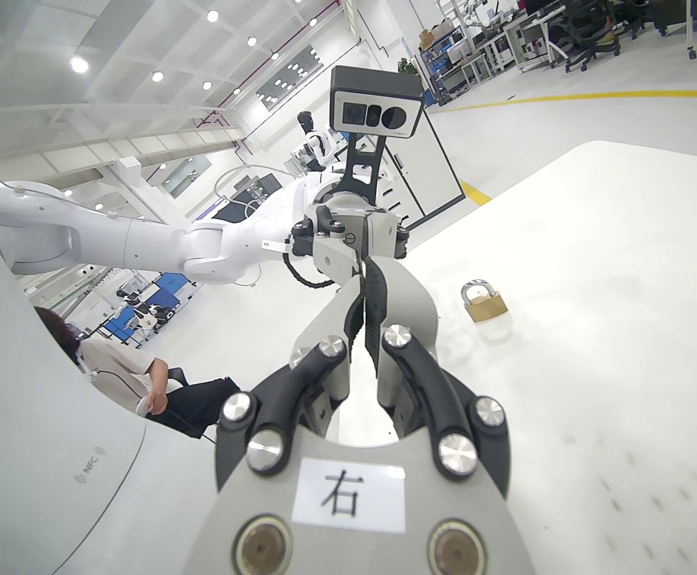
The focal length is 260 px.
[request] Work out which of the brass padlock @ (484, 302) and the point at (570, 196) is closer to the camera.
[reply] The brass padlock @ (484, 302).
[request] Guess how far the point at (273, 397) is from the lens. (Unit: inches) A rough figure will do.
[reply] About 3 in.
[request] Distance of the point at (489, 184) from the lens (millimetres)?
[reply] About 2160 mm.
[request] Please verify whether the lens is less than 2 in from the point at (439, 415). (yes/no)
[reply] No.
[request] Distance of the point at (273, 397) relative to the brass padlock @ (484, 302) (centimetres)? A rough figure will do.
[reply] About 31 cm.
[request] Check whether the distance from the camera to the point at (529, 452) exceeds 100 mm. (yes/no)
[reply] Yes.
